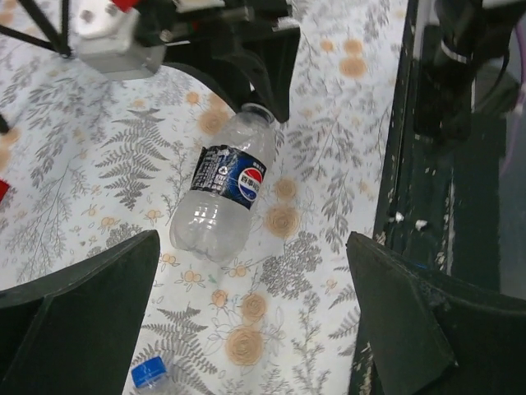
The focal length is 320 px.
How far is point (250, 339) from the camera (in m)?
0.346
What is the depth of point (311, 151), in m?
0.426
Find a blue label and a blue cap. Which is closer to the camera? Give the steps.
Blue label: pixel (228, 173), depth ~ 24.7 cm
Blue cap: pixel (150, 369), depth ~ 30.0 cm
Compare the depths: 24.7 < 30.0
Answer: blue label
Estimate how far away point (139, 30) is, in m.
0.153
